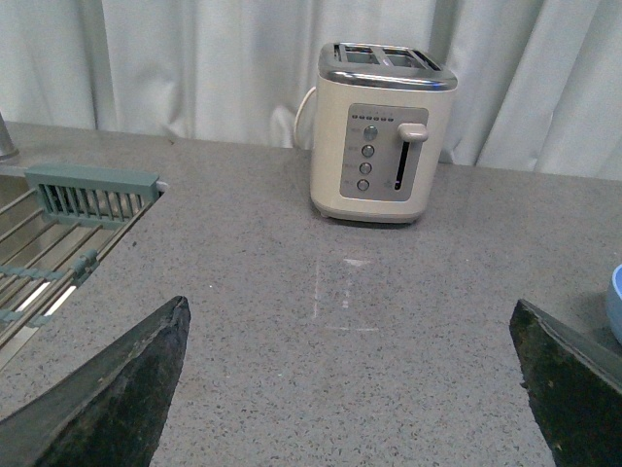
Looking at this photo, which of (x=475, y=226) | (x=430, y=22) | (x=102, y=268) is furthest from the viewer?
(x=430, y=22)

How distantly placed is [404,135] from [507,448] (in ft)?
0.931

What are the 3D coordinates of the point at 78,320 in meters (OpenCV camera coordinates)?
(-0.205, 0.072, 0.340)

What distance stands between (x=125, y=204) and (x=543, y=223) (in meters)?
0.613

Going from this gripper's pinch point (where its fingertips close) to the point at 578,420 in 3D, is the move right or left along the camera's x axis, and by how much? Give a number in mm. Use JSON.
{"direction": "right", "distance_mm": 43}

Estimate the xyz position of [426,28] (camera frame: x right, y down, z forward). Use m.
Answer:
(0.172, -0.314, 0.574)

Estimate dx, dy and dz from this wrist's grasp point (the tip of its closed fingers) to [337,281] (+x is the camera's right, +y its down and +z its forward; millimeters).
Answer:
(18, 26, 302)

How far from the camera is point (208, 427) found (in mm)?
263

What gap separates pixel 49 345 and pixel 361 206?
0.339 metres

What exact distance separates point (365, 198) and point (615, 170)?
0.518 m

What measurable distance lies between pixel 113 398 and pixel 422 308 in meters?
0.341

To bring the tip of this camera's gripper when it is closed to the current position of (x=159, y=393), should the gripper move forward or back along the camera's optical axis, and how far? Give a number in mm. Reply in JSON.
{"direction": "back", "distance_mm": 18}

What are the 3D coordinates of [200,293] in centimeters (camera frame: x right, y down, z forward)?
(-10.7, 5.2, 37.7)

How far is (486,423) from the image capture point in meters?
0.277

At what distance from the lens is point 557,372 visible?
3.17 inches

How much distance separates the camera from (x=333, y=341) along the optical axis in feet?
1.095

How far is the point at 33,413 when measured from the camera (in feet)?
0.201

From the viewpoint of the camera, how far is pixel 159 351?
0.268 feet

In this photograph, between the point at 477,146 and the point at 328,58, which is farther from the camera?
the point at 477,146

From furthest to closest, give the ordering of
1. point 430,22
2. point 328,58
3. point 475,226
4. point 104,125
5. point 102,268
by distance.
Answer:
point 104,125 > point 430,22 > point 475,226 > point 328,58 > point 102,268

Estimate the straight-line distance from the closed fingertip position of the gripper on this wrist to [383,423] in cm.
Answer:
20.8

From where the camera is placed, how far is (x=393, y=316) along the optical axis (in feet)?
1.198

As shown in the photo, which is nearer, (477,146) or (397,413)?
(397,413)

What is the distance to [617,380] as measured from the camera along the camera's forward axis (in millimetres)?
68

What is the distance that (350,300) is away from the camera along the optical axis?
38.0 centimetres

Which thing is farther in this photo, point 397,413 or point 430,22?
point 430,22

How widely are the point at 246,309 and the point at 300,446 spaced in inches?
5.44
